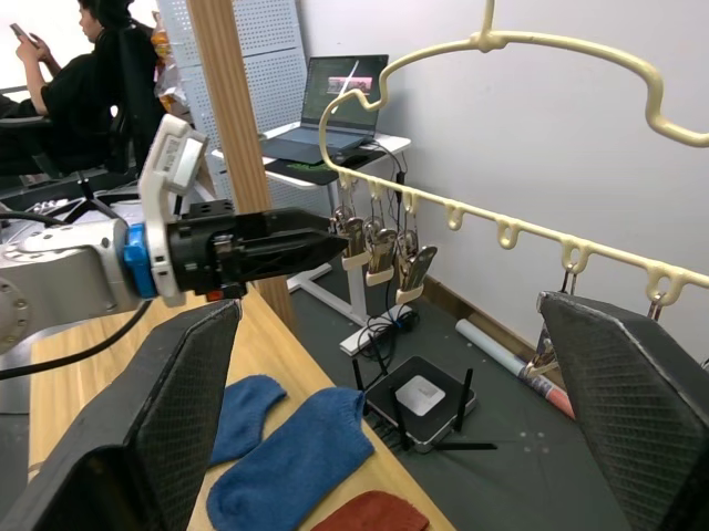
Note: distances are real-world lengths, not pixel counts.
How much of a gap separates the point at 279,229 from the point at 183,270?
0.212ft

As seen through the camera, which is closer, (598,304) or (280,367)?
(598,304)

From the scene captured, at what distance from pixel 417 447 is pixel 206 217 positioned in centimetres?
89.5

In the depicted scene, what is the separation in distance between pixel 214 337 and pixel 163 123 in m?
0.196

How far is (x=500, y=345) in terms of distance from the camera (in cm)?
127.0

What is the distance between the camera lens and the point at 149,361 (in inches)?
2.79

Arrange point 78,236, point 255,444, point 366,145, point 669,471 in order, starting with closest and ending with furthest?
point 669,471 → point 78,236 → point 255,444 → point 366,145

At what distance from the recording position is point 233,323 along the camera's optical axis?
101 mm

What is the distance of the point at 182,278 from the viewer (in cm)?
27.0

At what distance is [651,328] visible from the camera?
0.247 ft

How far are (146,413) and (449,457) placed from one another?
1083 millimetres

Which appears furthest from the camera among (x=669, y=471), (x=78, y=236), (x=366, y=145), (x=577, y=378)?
(x=366, y=145)

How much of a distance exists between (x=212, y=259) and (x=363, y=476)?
234 millimetres

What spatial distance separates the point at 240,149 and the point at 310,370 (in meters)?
0.274

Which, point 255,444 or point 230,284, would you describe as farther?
point 255,444

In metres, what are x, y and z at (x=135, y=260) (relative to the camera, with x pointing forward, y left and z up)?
(0.257, 0.130, 0.001)

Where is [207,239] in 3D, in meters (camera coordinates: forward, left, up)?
(0.268, 0.091, 0.014)

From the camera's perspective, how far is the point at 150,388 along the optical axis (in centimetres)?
6.5

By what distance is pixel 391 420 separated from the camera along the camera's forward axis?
1.037 meters

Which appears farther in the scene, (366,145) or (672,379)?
(366,145)

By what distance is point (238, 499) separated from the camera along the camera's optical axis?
0.351 meters

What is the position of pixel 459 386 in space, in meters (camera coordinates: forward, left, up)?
(1.117, -0.269, -0.320)

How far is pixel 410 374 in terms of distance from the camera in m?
1.150
